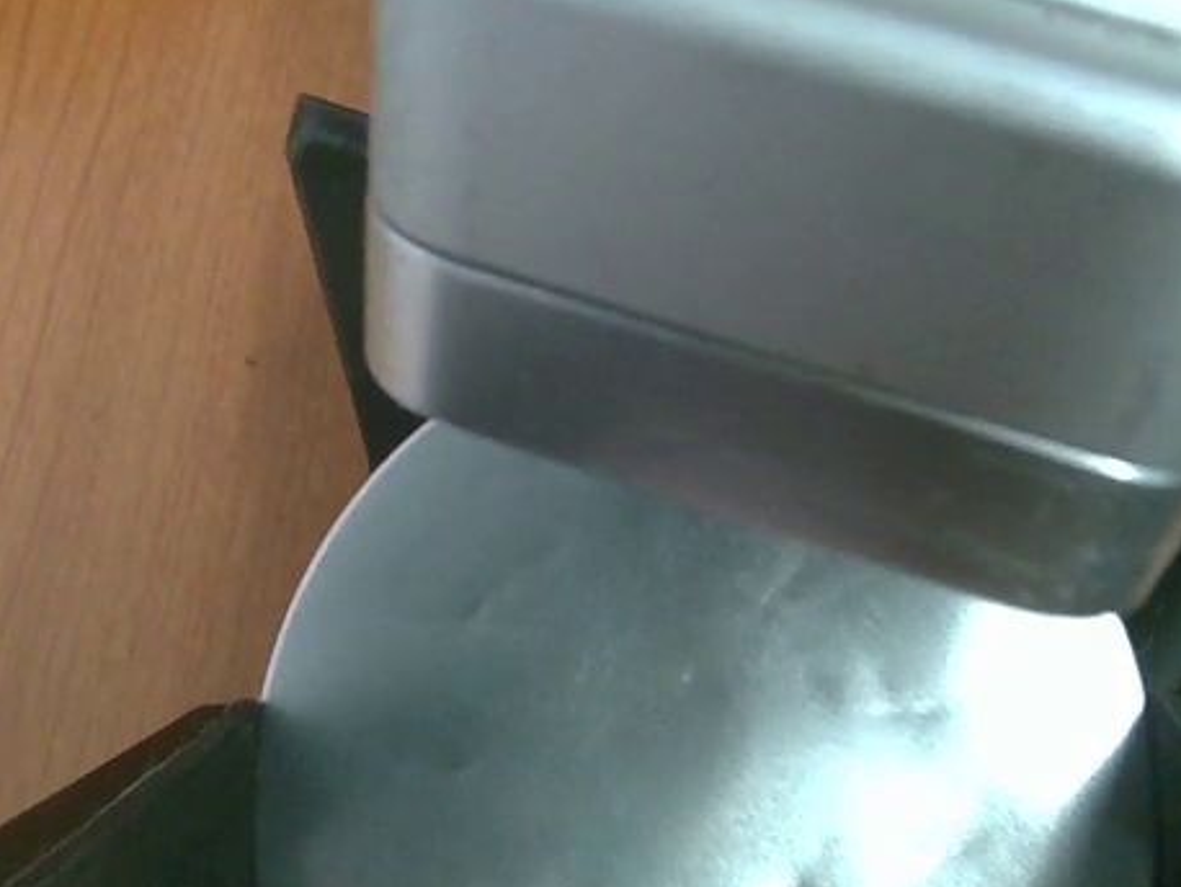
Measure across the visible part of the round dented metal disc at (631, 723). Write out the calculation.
Actual span ~ 7.7 cm
Endpoints: (266, 723), (1141, 723)
Apparent span = 1141 - 266 = 875 px
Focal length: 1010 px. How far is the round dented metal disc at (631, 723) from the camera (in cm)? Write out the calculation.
Distance = focal length * actual span / apparent span = 1010 * 7.7 / 875 = 8.9 cm
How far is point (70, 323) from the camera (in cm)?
17.8
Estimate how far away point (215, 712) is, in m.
0.09
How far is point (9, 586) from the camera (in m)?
0.17
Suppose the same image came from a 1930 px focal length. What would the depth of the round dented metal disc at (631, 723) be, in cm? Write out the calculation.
Distance = focal length * actual span / apparent span = 1930 * 7.7 / 875 = 17.0 cm
